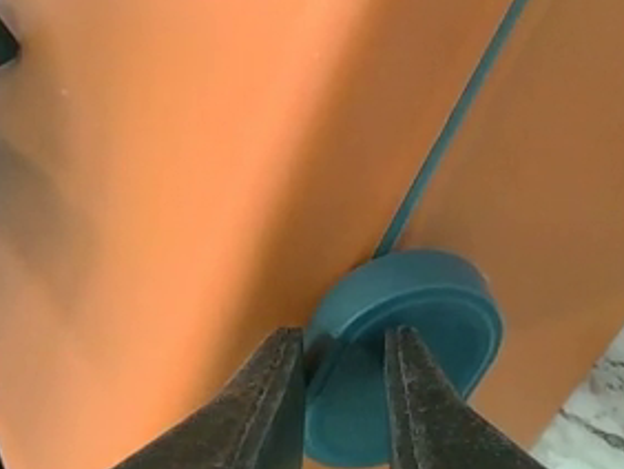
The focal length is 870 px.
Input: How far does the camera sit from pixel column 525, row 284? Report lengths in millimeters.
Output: 191 millimeters from the camera.
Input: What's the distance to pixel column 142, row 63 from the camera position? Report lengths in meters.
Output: It's 0.161 meters away.
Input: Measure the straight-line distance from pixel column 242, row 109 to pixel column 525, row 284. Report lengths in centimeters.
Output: About 8.6 centimeters apart.
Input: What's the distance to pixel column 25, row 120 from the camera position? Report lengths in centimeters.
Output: It's 20.9 centimeters away.
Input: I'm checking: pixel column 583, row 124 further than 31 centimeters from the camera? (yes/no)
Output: No.
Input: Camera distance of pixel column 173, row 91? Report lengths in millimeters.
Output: Estimated at 152 millimeters.
